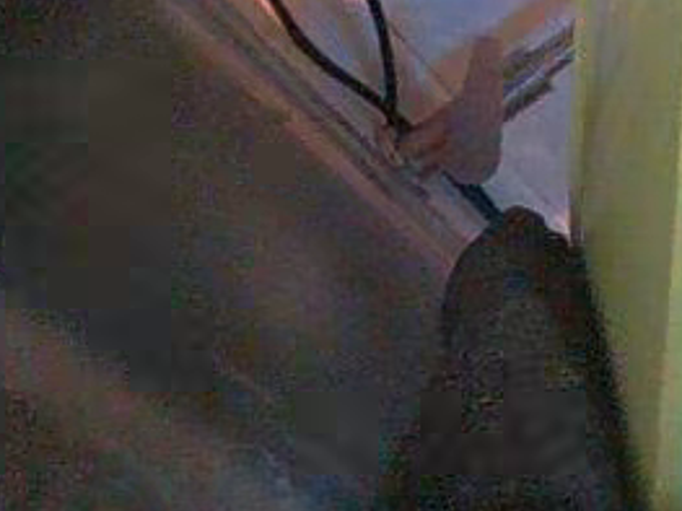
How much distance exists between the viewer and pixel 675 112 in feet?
0.201

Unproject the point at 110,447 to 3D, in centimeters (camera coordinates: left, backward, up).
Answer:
(10.3, -51.1, -8.8)

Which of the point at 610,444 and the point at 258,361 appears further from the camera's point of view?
the point at 258,361

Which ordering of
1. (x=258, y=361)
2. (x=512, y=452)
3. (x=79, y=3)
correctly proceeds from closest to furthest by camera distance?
(x=512, y=452) → (x=79, y=3) → (x=258, y=361)

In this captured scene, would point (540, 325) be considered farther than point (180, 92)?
No

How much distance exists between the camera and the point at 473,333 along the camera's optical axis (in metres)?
0.070

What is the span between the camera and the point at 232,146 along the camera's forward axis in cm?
46.9

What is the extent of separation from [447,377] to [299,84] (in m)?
0.426

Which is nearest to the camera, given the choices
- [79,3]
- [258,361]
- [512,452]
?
[512,452]

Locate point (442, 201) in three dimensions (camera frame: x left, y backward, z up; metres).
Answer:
(-0.056, -0.575, 0.029)

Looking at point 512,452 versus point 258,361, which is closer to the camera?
point 512,452

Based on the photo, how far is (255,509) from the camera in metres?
0.568

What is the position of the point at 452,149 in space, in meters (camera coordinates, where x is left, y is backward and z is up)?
(-0.054, -0.507, 0.051)

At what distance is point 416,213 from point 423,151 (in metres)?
0.033

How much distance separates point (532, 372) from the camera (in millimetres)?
65

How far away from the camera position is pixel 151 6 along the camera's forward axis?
1.362 feet

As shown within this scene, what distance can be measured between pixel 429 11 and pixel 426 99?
48mm

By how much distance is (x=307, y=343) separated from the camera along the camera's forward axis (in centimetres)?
54.3

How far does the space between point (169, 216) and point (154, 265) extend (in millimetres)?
27

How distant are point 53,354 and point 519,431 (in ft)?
1.518

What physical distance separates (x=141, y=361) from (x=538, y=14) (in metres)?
0.261

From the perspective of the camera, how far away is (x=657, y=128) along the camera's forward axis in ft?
0.209

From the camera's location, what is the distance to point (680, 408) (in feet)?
0.202
